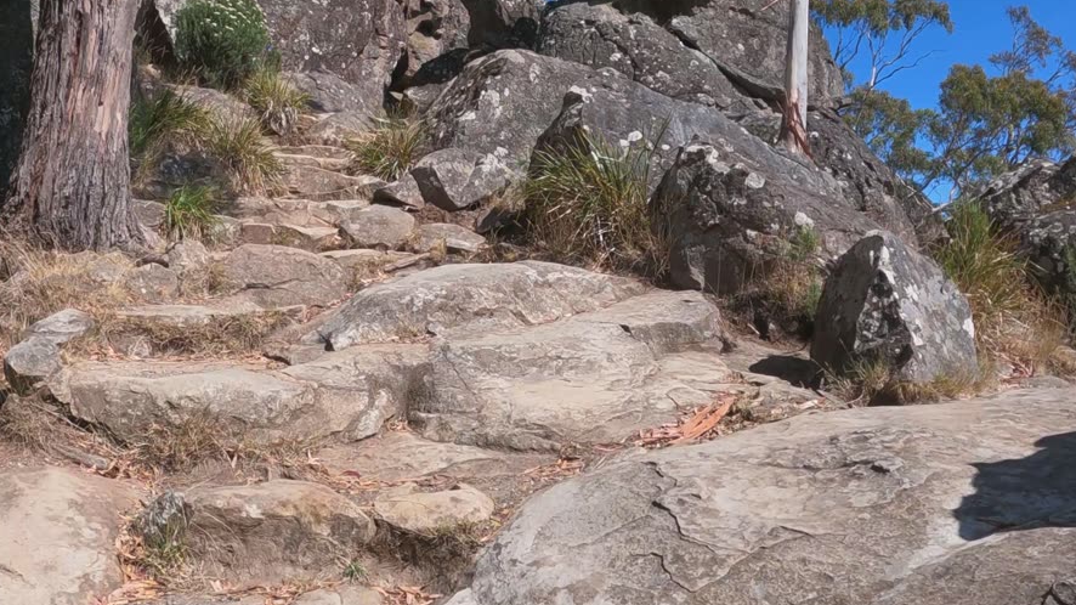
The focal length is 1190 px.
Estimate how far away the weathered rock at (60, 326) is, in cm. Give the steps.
Endpoints: (27, 337), (82, 311)
Physical span ≈ 31.8 cm
Span in pixels = √((82 - 27)² + (337 - 311)²) = 61 px
Distance = focal length · physical span / span in pixels = 1190 · 31.8 / 61 = 620.4 cm
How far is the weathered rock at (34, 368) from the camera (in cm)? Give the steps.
Endpoints: (5, 378), (60, 348)
Physical span ≈ 30.0 cm
Span in pixels = √((60 - 5)² + (378 - 348)²) = 63 px
Distance = focal length · physical span / span in pixels = 1190 · 30.0 / 63 = 566.7 cm
